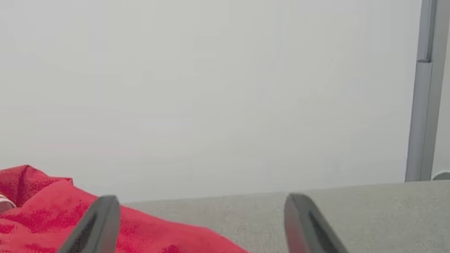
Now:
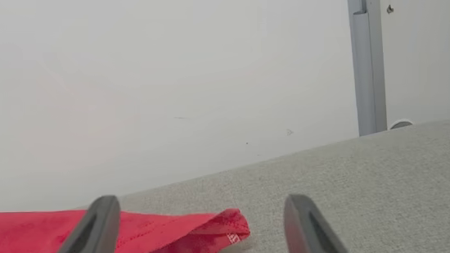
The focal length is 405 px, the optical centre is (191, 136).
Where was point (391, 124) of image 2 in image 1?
[435, 175]
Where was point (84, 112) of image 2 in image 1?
[145, 114]
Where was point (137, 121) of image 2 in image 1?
[192, 131]
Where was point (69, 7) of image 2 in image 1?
[151, 15]
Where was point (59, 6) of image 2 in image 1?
[142, 12]
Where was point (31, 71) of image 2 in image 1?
[104, 68]
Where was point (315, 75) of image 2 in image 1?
[371, 115]
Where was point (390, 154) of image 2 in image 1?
[444, 205]
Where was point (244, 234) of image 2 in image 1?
out of view
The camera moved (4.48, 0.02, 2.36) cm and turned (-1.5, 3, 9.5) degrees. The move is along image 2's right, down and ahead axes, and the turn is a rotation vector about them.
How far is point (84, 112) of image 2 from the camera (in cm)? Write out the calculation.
In image 1: (145, 114)
Lens distortion: small
Corrected for the turn = (145, 114) rotated by (1.5, -3, -9.5) degrees = (119, 113)
Parallax in x = 119 - 84 = 35 px
Pixels from centre = 119 - 191 = -72 px
Depth = (focal length × move right - pixels from centre × move ahead) / parallax = (405 × 4.48 - (-72) × 2.36) / 35 = (1814.4 - (-169.92)) / 35 = 1984.32 / 35 = 56.7 cm
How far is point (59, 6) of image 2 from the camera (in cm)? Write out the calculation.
In image 1: (142, 12)
Lens distortion: small
Corrected for the turn = (142, 12) rotated by (1.5, -3, -9.5) degrees = (99, 11)
Parallax in x = 99 - 59 = 40 px
Pixels from centre = 99 - 191 = -92 px
Depth = (focal length × move right - pixels from centre × move ahead) / parallax = (405 × 4.48 - (-92) × 2.36) / 40 = (1814.4 - (-217.12)) / 40 = 2031.52 / 40 = 50.8 cm
